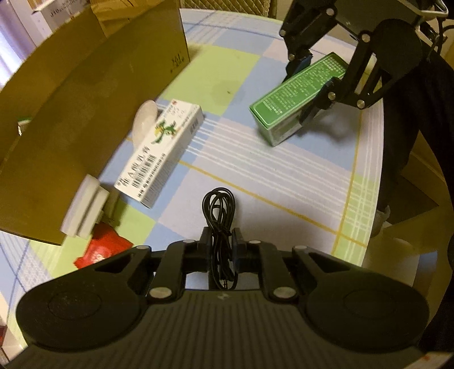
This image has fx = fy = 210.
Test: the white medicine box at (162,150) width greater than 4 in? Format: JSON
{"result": false}
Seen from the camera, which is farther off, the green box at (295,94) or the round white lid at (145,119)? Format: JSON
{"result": "round white lid"}
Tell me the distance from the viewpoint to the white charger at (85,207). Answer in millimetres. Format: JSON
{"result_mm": 162}
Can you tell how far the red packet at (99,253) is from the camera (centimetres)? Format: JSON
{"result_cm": 17.8}
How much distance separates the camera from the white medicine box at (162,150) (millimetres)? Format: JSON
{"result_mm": 208}
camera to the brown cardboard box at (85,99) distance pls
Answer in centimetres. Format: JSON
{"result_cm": 16.5}
